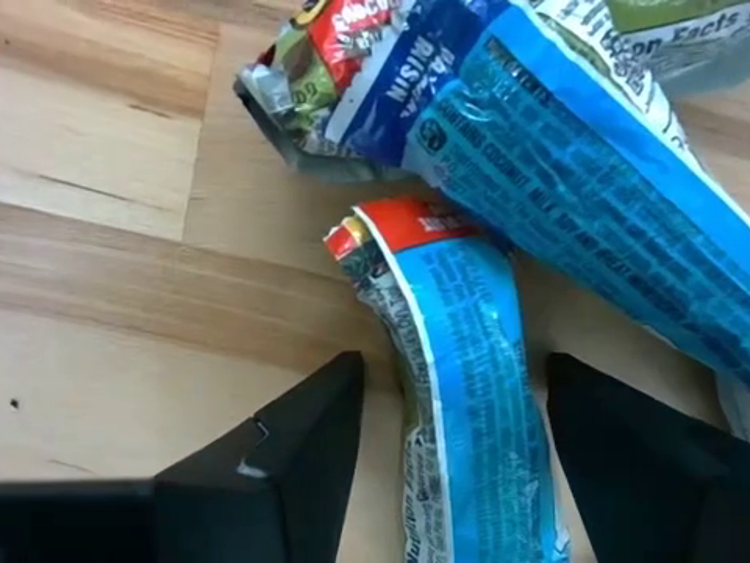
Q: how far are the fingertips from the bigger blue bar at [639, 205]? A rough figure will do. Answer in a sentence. Distance is 55 mm.
